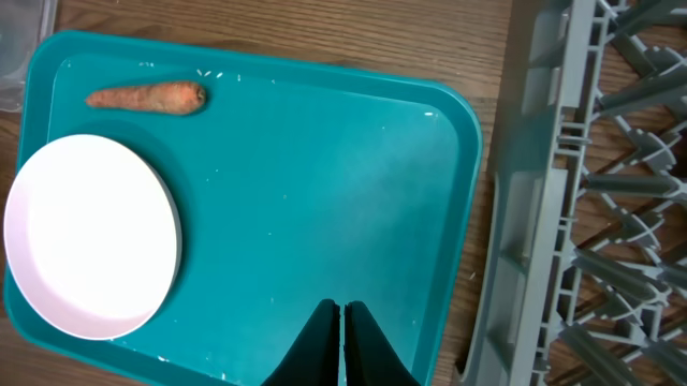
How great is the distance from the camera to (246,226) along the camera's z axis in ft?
0.992

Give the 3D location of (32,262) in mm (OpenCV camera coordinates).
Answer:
(-300, 69, 336)

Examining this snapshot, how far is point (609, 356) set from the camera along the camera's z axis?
0.655 ft

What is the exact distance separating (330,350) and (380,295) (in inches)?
8.69

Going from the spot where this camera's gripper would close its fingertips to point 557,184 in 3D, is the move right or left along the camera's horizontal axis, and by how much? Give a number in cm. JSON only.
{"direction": "right", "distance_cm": 10.3}

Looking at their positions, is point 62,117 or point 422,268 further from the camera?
point 62,117

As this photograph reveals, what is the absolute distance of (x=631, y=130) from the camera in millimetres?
228

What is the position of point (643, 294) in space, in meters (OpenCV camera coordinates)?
(0.155, 0.053, 0.176)

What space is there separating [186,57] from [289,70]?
95 millimetres

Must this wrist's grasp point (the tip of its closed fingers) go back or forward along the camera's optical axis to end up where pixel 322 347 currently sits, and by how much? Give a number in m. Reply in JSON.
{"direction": "back", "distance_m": 0.028}

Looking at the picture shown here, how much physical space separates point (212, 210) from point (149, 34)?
172 millimetres

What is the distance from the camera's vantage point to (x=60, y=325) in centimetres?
32.4

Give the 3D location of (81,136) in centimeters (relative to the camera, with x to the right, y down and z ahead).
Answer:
(-22.9, -4.9, 30.5)

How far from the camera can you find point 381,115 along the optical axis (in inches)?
10.87

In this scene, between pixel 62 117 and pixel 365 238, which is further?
pixel 62 117

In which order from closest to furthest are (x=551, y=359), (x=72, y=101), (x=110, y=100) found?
(x=551, y=359), (x=110, y=100), (x=72, y=101)

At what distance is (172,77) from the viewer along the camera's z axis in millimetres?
310

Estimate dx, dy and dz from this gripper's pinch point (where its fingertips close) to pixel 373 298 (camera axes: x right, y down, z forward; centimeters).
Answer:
(2.7, 5.2, 18.9)

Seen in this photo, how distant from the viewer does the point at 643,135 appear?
222mm

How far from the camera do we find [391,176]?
0.277 m

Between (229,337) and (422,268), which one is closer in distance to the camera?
(422,268)

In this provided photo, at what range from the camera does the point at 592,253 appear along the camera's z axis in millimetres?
231

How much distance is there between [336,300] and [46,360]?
318mm

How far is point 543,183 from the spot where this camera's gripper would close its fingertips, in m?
0.127

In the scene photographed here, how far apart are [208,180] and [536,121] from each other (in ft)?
0.833

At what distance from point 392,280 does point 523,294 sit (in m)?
0.120

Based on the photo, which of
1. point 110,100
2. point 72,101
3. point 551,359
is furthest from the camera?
point 72,101
